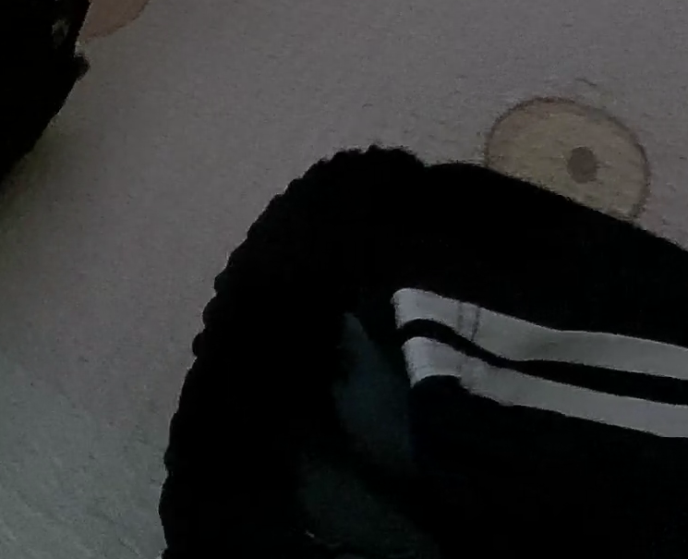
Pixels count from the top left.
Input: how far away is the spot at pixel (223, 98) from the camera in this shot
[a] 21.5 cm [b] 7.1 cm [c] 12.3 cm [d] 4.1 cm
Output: a
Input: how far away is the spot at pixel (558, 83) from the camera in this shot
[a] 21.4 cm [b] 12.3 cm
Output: a
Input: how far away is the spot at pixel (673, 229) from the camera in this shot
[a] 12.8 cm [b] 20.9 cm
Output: b
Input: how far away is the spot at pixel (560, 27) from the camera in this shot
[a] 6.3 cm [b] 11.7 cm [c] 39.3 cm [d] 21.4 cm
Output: d
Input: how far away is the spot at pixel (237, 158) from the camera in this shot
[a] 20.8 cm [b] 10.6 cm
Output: a
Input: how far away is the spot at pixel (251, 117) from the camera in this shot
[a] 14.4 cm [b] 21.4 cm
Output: b
